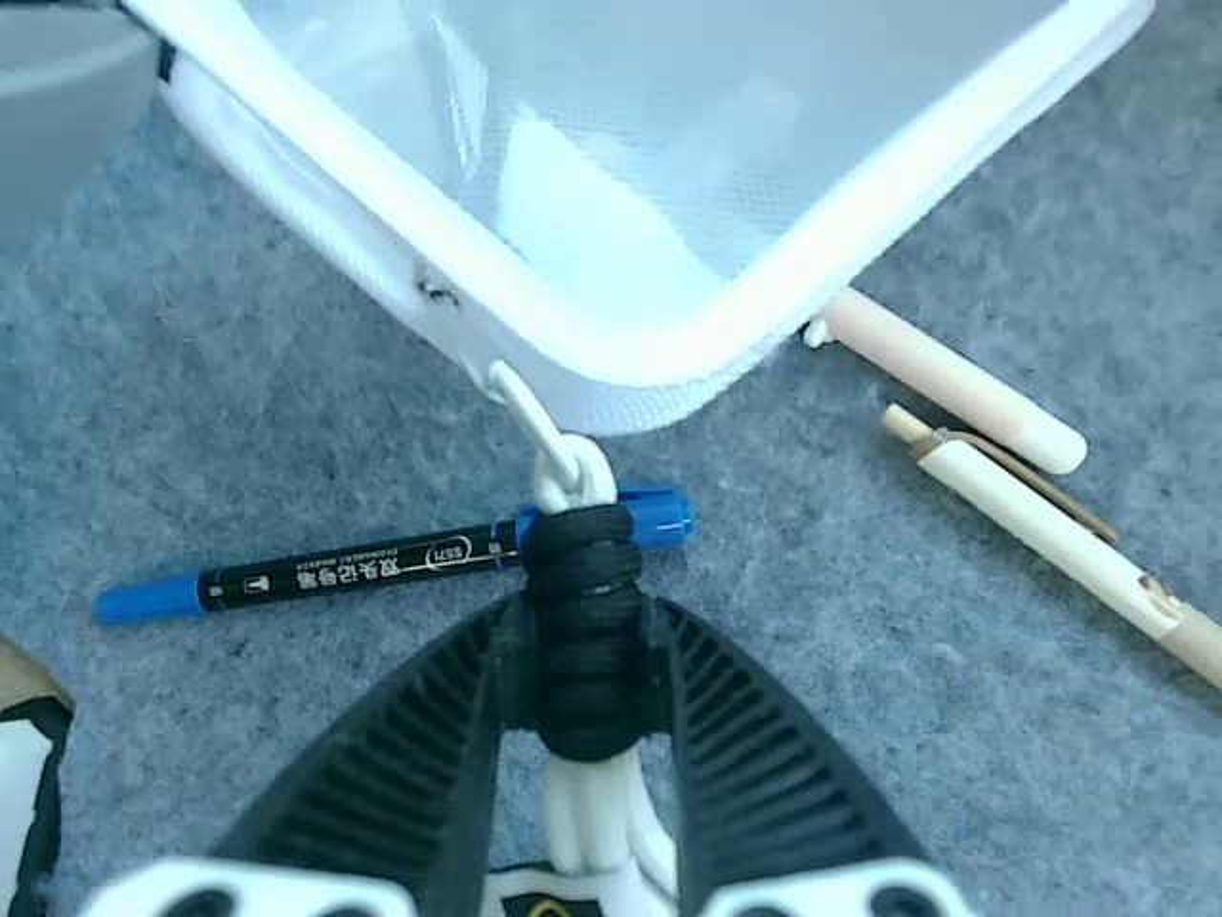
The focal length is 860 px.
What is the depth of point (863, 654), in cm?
19.5
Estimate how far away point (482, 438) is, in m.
0.207
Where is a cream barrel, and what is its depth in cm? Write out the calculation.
Position in the image: (946, 383)
Opposite edges: (938, 406), (965, 357)
Apparent span = √((965 − 938)² + (406 − 357)²) = 56 px
Physical span ≈ 1.2 cm
Distance from the camera = focal length × physical span / apparent span = 860 × 1.2 / 56 = 18.4 cm
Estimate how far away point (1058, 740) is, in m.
0.191
